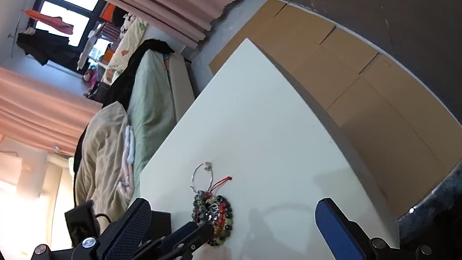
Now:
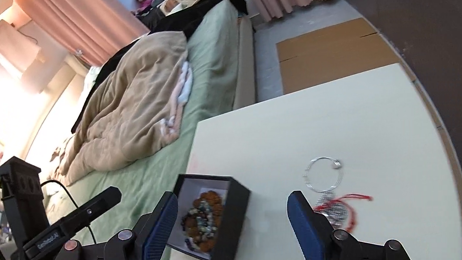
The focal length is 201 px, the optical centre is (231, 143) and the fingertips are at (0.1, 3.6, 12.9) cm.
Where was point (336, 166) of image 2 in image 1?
[207, 168]
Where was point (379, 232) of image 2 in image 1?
[245, 207]
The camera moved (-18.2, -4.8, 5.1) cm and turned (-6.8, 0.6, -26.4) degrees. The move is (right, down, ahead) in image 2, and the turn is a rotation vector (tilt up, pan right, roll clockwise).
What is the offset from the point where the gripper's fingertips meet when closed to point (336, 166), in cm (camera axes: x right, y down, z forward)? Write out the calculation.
Same point in image 1: (207, 168)
Lens distortion: too large to triangulate
Depth by eye ~ 24.4 cm
Right of the camera ~ 14.2 cm
Down from the camera ~ 3.2 cm
From the fingertips = (right, down, depth) - fingertips = (14.2, 3.2, 24.4) - (0.1, 3.6, 12.9) = (14.1, -0.4, 11.5) cm
Would closing now pinch that exact spot? no
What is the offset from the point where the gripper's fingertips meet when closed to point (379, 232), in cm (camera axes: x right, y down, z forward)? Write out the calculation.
Same point in image 1: (245, 207)
Lens distortion: too large to triangulate
Depth by eye ~ 16.8 cm
Right of the camera ~ 17.1 cm
Down from the camera ~ 10.3 cm
From the fingertips = (right, down, depth) - fingertips = (17.1, 10.3, 16.8) - (0.1, 3.6, 12.9) = (17.0, 6.7, 3.9) cm
Would closing now pinch that exact spot? no
